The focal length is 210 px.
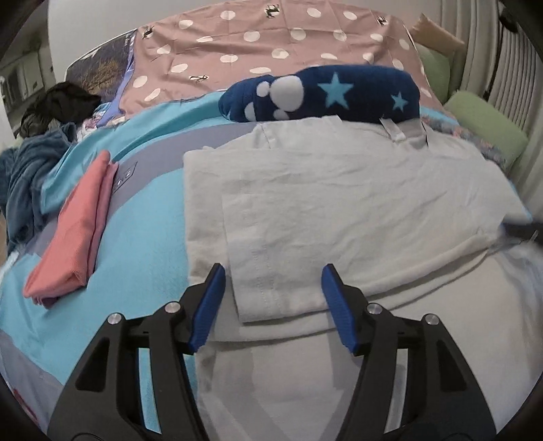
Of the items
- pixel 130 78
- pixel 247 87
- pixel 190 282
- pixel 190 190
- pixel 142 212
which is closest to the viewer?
pixel 190 282

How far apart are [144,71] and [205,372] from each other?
3.319ft

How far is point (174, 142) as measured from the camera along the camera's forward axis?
0.287 m

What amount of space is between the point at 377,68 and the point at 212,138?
0.873 feet

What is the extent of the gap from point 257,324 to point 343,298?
0.148 ft

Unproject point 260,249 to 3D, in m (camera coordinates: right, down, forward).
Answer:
(-0.007, 0.020, 0.120)

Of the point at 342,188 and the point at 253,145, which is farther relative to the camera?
the point at 253,145

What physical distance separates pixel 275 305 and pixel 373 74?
0.316 metres

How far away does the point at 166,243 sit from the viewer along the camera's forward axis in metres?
0.142

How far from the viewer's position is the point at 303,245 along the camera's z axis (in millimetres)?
126

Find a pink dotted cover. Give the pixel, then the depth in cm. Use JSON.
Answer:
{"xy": [255, 44], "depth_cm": 63.3}

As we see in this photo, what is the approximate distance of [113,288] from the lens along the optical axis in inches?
4.96

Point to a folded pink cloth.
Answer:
[75,231]

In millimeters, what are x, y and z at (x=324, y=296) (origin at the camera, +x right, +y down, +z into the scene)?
(28, 43, 103)

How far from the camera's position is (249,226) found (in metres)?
0.132

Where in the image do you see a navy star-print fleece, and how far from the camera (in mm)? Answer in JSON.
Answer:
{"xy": [322, 93], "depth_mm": 265}

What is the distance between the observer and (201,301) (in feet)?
0.263

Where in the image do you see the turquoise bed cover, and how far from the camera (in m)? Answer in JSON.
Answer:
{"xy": [143, 237], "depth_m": 0.151}

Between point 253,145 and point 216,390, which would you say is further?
point 253,145

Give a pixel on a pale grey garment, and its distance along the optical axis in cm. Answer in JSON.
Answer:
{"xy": [339, 204], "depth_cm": 15.1}

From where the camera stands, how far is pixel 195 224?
13.2cm

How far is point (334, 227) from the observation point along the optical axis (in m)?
0.136
